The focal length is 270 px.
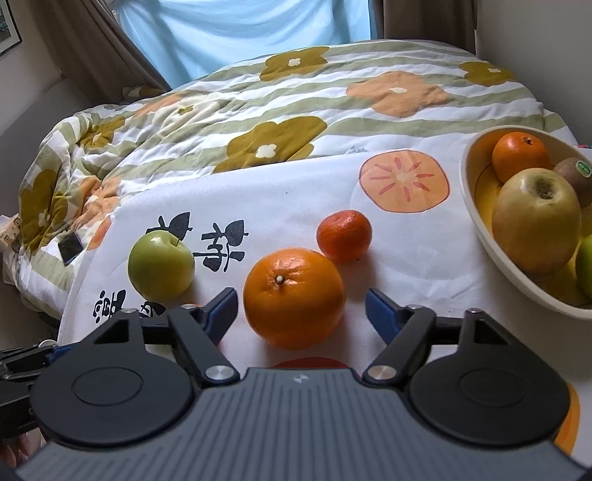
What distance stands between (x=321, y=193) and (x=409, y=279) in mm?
109

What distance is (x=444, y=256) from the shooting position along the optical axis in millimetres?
180

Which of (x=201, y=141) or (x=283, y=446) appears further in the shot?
(x=201, y=141)

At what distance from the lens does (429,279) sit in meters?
0.173

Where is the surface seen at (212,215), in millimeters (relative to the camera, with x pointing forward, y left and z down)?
(257, 84, -12)

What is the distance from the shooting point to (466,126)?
0.537m

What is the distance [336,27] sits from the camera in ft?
3.809

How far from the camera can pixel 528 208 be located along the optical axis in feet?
0.401

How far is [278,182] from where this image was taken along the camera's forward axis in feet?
0.872

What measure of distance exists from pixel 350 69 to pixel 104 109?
1198 mm

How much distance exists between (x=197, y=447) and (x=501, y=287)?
19.9cm

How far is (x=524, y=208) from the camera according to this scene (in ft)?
0.410

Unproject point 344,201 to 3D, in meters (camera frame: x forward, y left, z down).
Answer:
(0.232, -0.038, -0.022)

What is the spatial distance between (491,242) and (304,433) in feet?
0.518

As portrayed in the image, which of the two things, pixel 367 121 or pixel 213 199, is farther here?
pixel 367 121

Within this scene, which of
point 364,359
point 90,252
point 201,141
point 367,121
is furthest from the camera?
point 201,141

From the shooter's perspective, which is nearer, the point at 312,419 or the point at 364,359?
the point at 312,419

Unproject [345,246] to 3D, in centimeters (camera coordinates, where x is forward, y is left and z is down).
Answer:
(18.1, -3.0, 1.3)

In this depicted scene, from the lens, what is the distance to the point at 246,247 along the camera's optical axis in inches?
8.84

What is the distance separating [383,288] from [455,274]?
2.12 inches

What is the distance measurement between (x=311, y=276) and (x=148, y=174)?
0.773m

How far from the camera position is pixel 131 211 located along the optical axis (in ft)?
0.970

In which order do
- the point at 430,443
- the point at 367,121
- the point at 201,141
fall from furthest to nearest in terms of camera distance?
the point at 201,141 → the point at 367,121 → the point at 430,443
